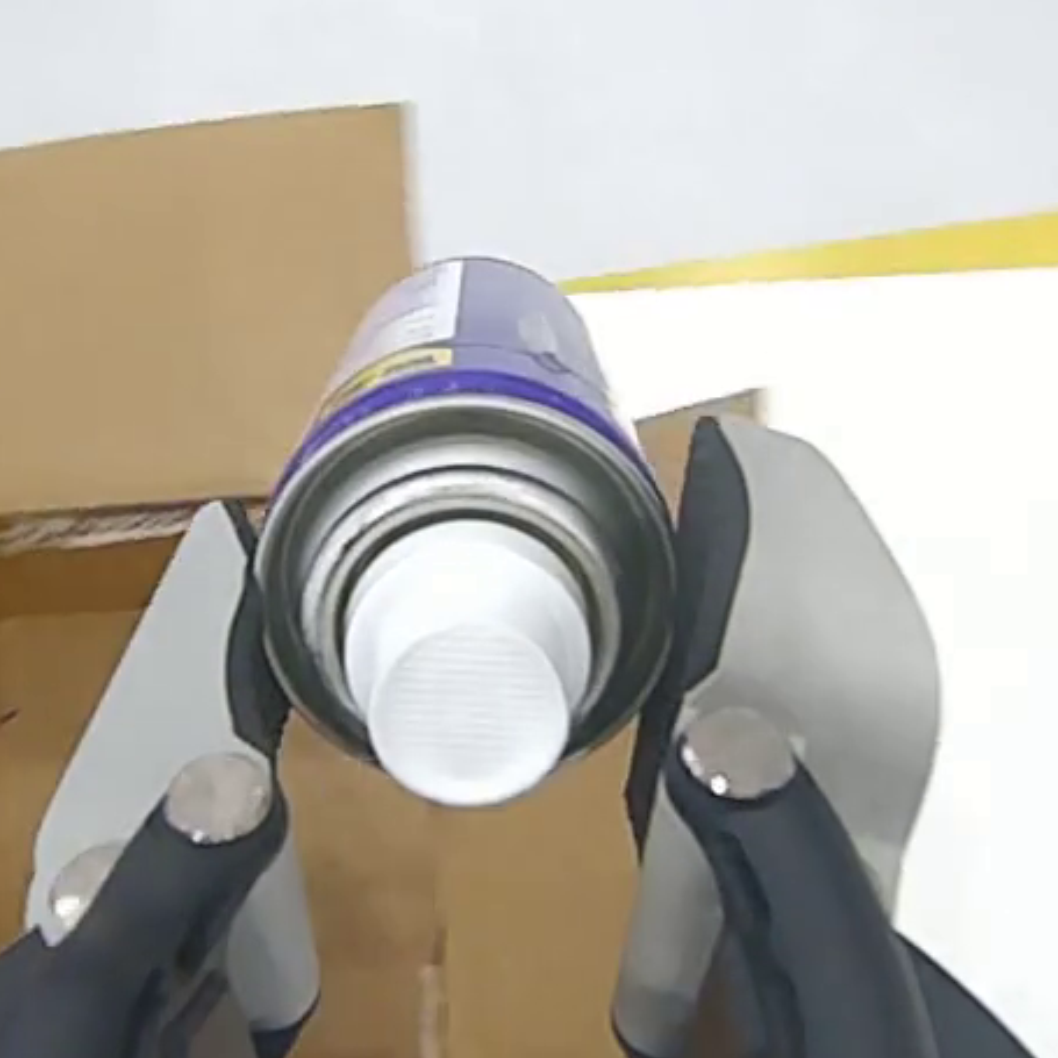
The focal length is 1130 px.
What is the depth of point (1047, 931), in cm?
42.4
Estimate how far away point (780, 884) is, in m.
0.076
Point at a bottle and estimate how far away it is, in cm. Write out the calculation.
Location: (466, 561)
Edges: (266, 628), (641, 452)
Apparent size = √((641 − 266)² + (628 − 452)²) = 414 px
Physical size ≈ 3.8 cm
Depth = focal length × physical size ÷ apparent size = 1130 × 3.8 ÷ 414 = 10.4 cm
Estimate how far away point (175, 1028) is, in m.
0.077
